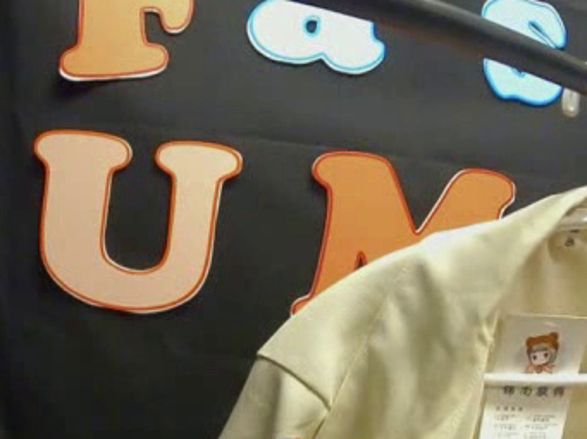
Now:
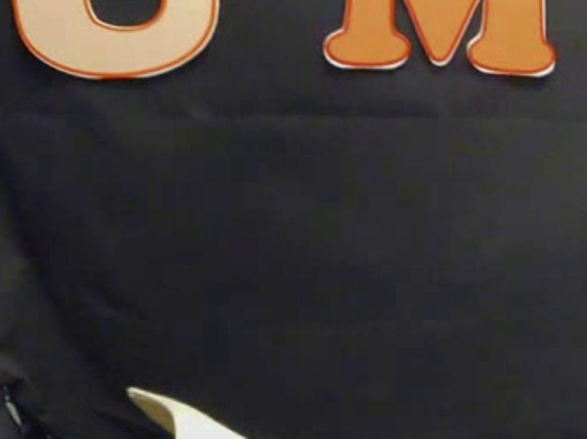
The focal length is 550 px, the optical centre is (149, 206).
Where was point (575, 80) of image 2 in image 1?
hidden
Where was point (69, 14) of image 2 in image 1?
[85, 249]
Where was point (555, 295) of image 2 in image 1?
out of view
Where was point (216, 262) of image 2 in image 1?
out of view
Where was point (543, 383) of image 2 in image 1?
out of view
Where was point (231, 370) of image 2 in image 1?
out of view
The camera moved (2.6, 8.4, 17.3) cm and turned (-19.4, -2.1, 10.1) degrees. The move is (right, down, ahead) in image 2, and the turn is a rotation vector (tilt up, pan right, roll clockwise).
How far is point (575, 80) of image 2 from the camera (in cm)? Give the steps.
Same point in image 1: hidden, so can't triangulate
Depth by eye ≈ 64.0 cm
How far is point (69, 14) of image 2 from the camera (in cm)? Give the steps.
Same point in image 1: (85, 249)
Lens distortion: too large to triangulate
Depth by eye ≈ 72.3 cm
